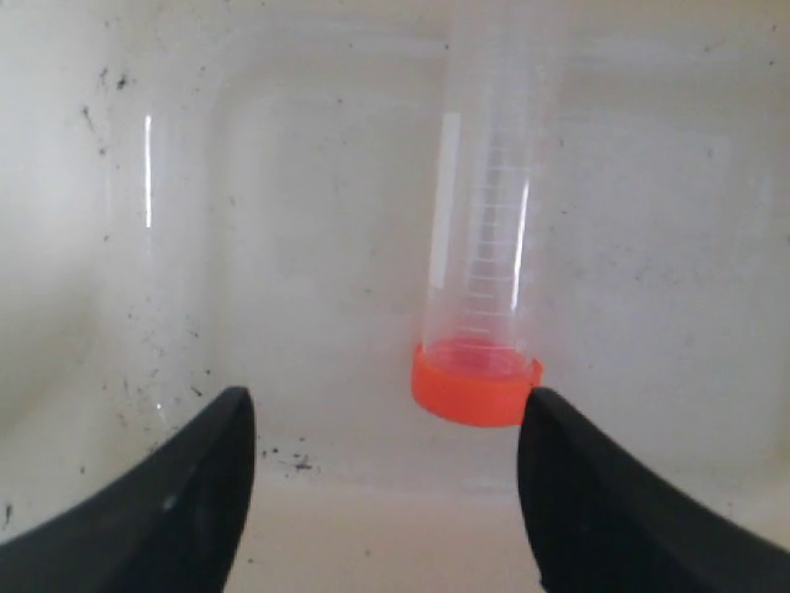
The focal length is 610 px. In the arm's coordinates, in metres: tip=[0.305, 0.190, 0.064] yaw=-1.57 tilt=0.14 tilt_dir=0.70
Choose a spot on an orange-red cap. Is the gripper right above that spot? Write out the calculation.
Orange-red cap: at (464, 395)
Where the gripper would land: (406, 327)
Error right in the picture ~ 0.016 m
Error up in the picture ~ -0.010 m
Picture right, in the arm's axes = (cos(yaw), sin(yaw)) = (cos(-1.57), sin(-1.57)) = (0.001, -1.000)
Picture up, in the arm's axes = (-sin(yaw), cos(yaw)) = (1.000, 0.001)
Move = error right * picture right + error up * picture up = 0.016 * (0.001, -1.000) + (-0.010) * (1.000, 0.001) = (-0.010, -0.016) m
Goal = tip + move = (0.305, 0.190) + (-0.010, -0.016) = (0.295, 0.174) m
Distance to move = sqrt((-0.010)**2 + (-0.016)**2) = 0.019 m
Lined up (within 0.02 m)? 0.019 < 0.02, so yes
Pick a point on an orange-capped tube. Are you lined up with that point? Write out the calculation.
Orange-capped tube: at (475, 371)
Where the gripper would land: (406, 327)
Error right in the picture ~ 0.020 m
Error up in the picture ~ -0.008 m
Picture right, in the arm's axes = (cos(yaw), sin(yaw)) = (cos(-1.57), sin(-1.57)) = (0.001, -1.000)
Picture up, in the arm's axes = (-sin(yaw), cos(yaw)) = (1.000, 0.001)
Move = error right * picture right + error up * picture up = 0.020 * (0.001, -1.000) + (-0.008) * (1.000, 0.001) = (-0.008, -0.020) m
Goal = tip + move = (0.305, 0.190) + (-0.008, -0.020) = (0.297, 0.170) m
Distance to move = sqrt((-0.008)**2 + (-0.020)**2) = 0.022 m
Lined up (within 0.02 m)? 0.022 >= 0.02, so no
